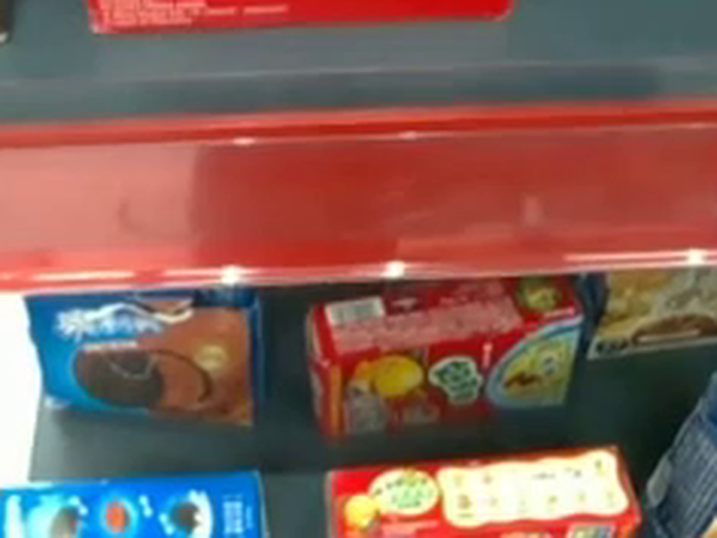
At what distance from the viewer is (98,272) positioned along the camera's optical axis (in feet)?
0.71

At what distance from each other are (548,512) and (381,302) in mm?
139

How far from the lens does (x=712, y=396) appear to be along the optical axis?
451mm

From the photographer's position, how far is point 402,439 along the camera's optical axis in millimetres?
580

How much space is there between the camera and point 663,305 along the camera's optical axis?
58.4cm

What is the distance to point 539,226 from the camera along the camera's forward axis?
8.71 inches

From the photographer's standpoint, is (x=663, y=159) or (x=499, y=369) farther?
(x=499, y=369)

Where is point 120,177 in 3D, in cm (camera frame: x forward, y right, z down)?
(20.6, -5.1, -1.9)

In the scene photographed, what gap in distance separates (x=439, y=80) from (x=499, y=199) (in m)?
0.03

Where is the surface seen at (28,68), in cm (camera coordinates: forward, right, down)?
(20.6, -7.1, -4.3)

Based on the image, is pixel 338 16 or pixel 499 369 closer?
pixel 338 16

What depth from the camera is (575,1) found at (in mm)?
224

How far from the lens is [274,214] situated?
0.701 feet

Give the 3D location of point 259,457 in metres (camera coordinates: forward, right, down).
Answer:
(0.572, -0.058, 0.108)

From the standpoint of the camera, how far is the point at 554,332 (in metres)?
0.55

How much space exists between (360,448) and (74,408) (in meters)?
0.17

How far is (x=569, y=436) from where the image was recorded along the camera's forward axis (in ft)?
1.91

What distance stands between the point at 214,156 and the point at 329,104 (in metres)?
0.03

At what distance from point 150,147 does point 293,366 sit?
0.41 m

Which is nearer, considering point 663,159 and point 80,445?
point 663,159

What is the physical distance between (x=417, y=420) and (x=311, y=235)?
37.6 cm
